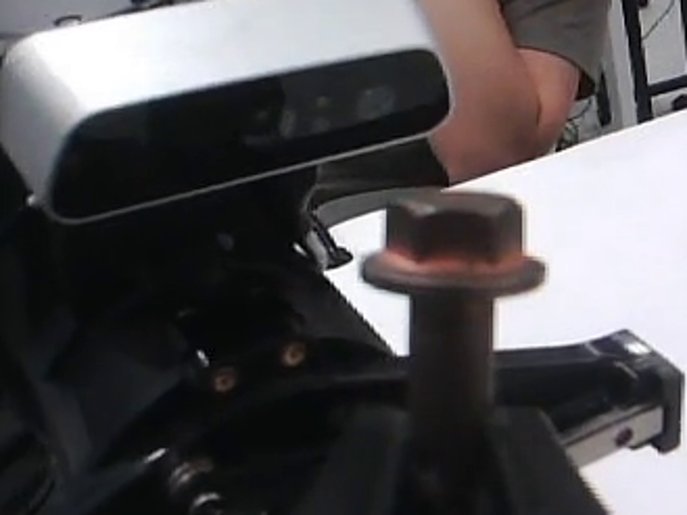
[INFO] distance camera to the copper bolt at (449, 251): 4.2 inches
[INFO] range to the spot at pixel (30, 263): 8.1 inches
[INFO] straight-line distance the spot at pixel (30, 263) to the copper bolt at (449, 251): 4.8 inches
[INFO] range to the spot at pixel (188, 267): 7.5 inches
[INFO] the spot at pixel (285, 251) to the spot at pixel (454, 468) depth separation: 3.3 inches
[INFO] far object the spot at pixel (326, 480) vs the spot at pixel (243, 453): The spot at pixel (243, 453)
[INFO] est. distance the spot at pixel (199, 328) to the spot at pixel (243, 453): 1.0 inches
